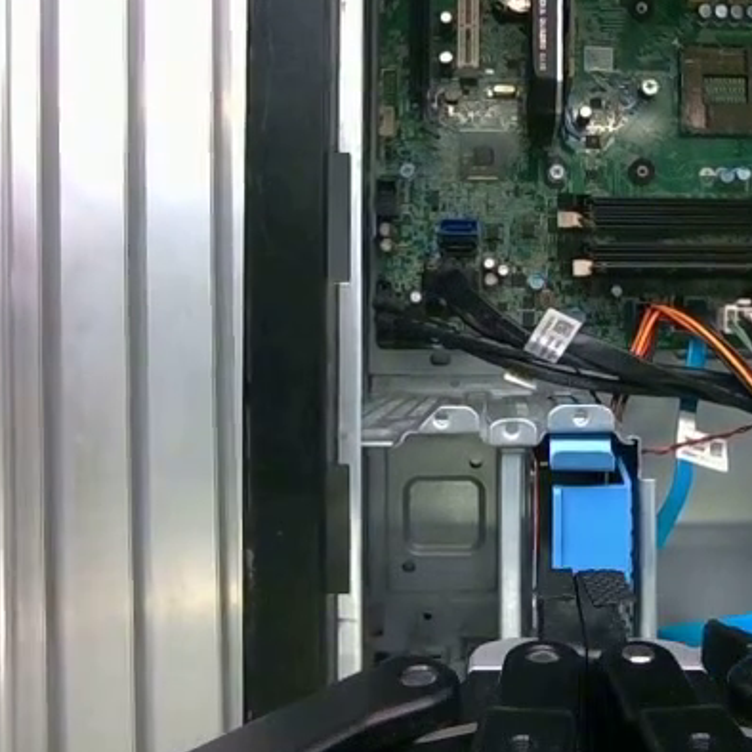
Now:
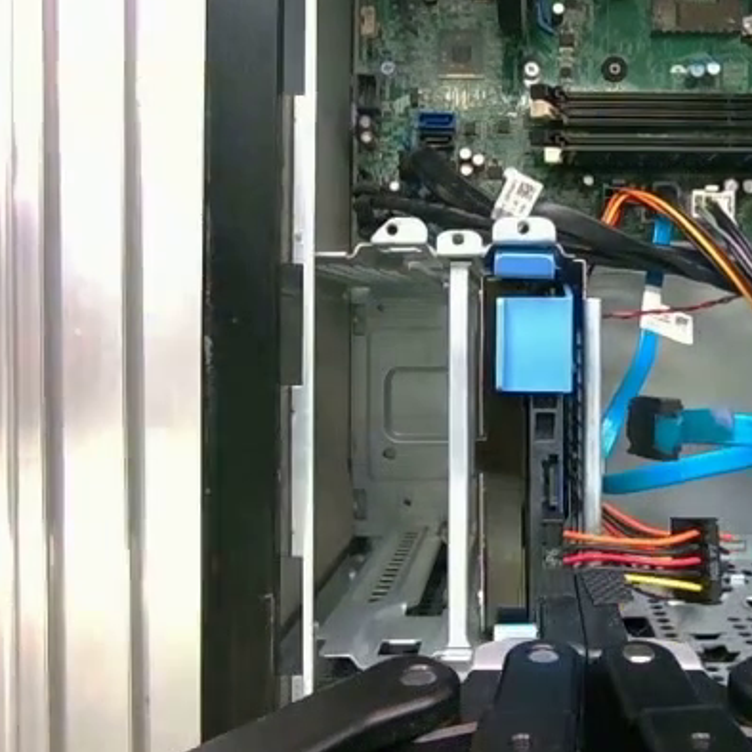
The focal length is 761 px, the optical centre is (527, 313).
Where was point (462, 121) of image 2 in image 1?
[485, 226]
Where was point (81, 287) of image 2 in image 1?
[84, 395]
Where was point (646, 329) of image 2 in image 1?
[681, 459]
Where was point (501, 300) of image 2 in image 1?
[557, 489]
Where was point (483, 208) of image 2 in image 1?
[516, 341]
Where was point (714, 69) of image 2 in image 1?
[744, 174]
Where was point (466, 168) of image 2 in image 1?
[490, 279]
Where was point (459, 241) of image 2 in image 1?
[512, 430]
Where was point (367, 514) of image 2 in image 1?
[384, 629]
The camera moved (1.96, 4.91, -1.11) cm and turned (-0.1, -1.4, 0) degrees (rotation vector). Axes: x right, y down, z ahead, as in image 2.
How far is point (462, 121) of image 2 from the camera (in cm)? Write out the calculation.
In image 1: (485, 226)
Lens distortion: small
Corrected for the turn = (485, 226) rotated by (0.1, 1.4, 0) degrees = (504, 225)
Parallax in y = 225 − 121 = 104 px
Pixels from centre = 225 − 313 = -88 px
Depth = (focal length × move down − pixels from centre × move ahead) ÷ parallax = (761 × 4.91 − (-88) × (-1.11)) ÷ 104 = (3736.51 − 97.68) ÷ 104 = 3638.83 ÷ 104 = 35.0 cm
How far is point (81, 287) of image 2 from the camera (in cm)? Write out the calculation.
In image 1: (84, 395)
Lens distortion: small
Corrected for the turn = (84, 395) rotated by (0.1, 1.4, 0) degrees = (109, 393)
Parallax in y = 393 − 287 = 106 px
Pixels from centre = 393 − 313 = 80 px
Depth = (focal length × move down − pixels from centre × move ahead) ÷ parallax = (761 × 4.91 − 80 × (-1.11)) ÷ 106 = (3736.51 − (-88.8)) ÷ 106 = 3825.31 ÷ 106 = 36.1 cm
